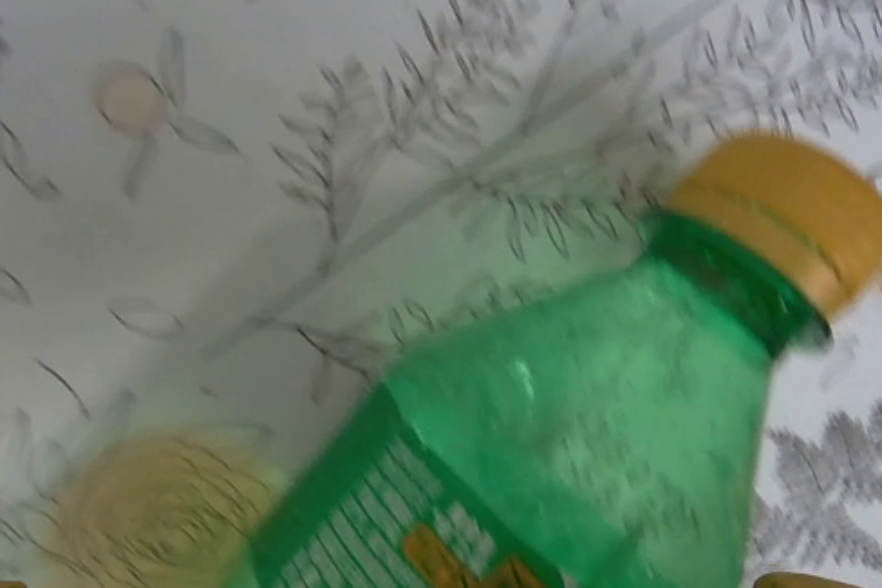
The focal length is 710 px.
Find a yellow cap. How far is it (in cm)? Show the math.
Location: (783, 196)
Edge pixels: (710, 154), (877, 269)
Span in the image = sqrt((877 - 710)^2 + (269 - 154)^2) = 203 px
Physical span ≈ 2.7 cm
Distance = focal length * physical span / span in the image = 710 * 2.7 / 203 = 9.4 cm
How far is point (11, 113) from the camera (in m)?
0.100
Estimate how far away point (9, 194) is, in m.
0.104
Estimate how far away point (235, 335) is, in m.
0.120
